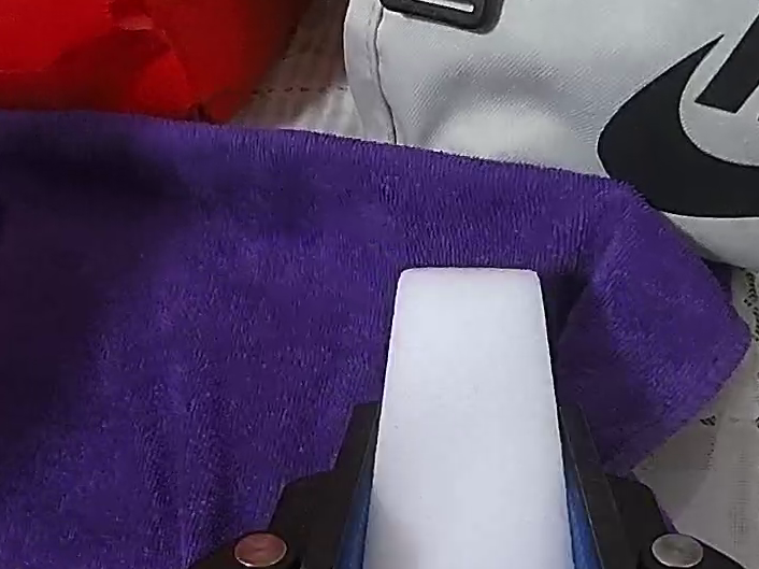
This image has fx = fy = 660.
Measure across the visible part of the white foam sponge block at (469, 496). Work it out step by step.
Actual span ≈ 2.9 cm
Opposite edges: (371, 496), (566, 496)
Span in the image = 566 - 371 = 195 px
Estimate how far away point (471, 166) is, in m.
0.168
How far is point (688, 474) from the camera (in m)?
0.156
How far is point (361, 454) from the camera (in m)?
0.099
